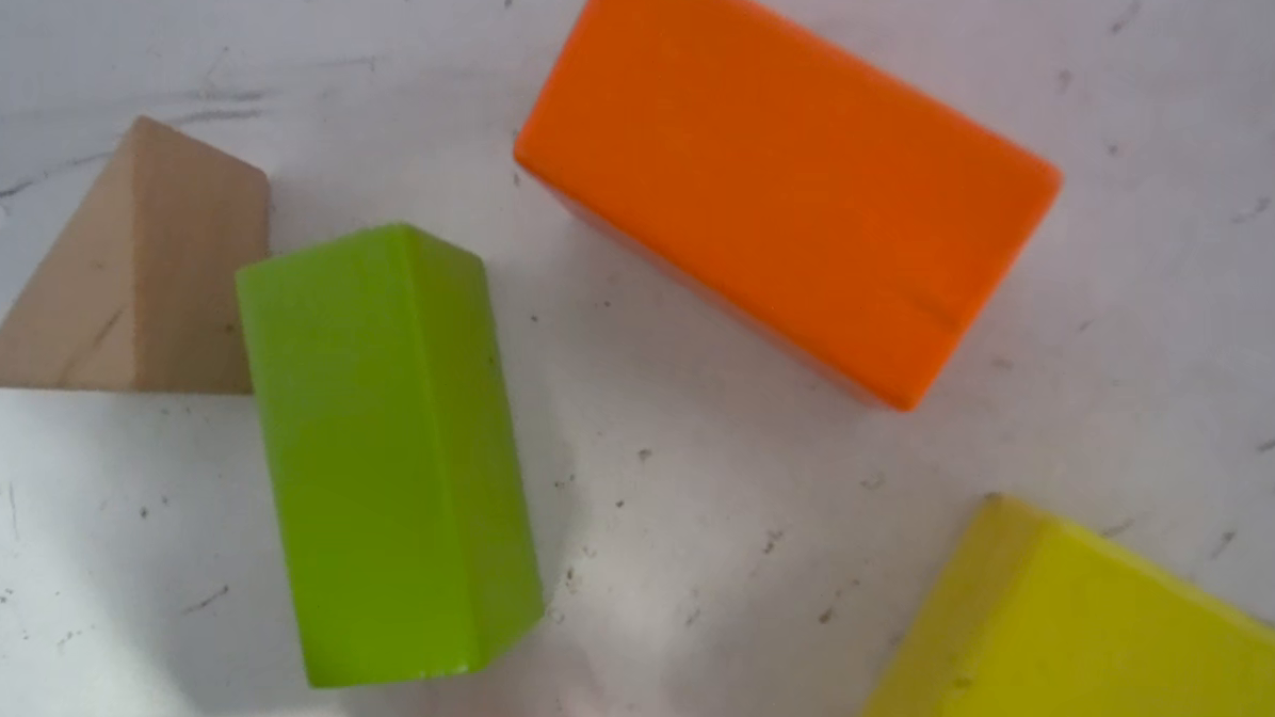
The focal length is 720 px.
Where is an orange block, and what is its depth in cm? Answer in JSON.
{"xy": [742, 149], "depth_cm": 9.1}
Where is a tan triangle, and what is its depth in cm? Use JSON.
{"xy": [124, 319], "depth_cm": 11.6}
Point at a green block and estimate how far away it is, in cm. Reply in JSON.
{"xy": [366, 315], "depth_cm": 10.3}
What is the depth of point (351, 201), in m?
0.135
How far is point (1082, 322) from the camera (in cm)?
10.4
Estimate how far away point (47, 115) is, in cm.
15.5
